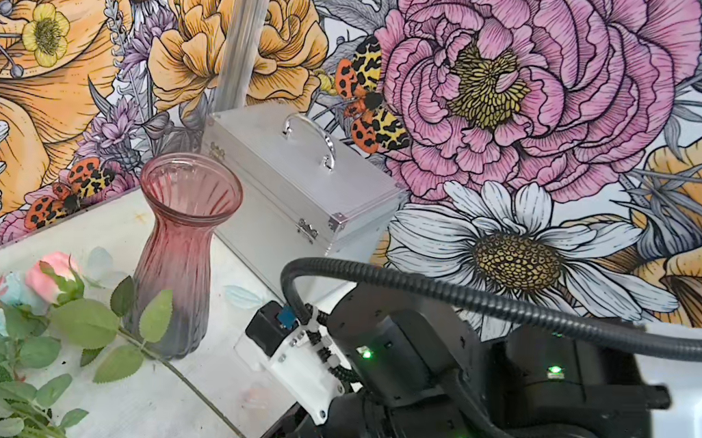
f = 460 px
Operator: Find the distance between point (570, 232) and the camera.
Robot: 26.5 in
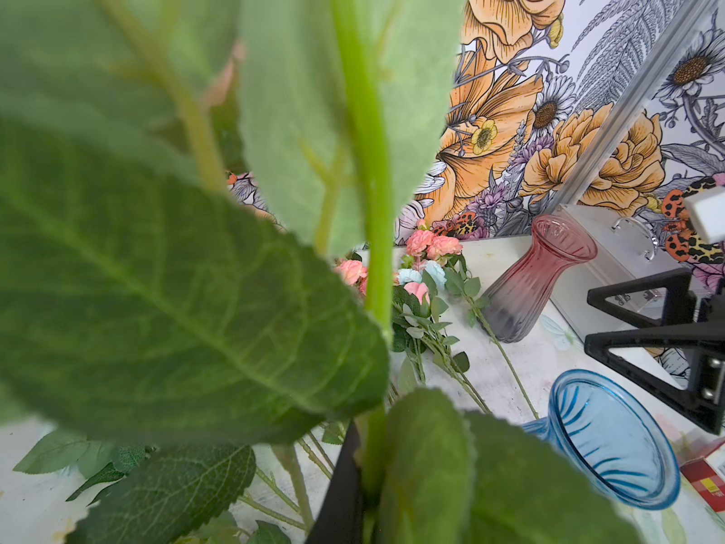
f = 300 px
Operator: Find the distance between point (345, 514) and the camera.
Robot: 2.4 in
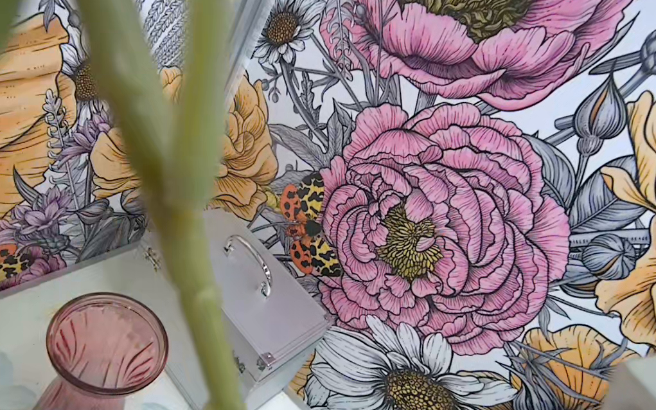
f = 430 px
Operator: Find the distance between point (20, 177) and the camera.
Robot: 19.6 in
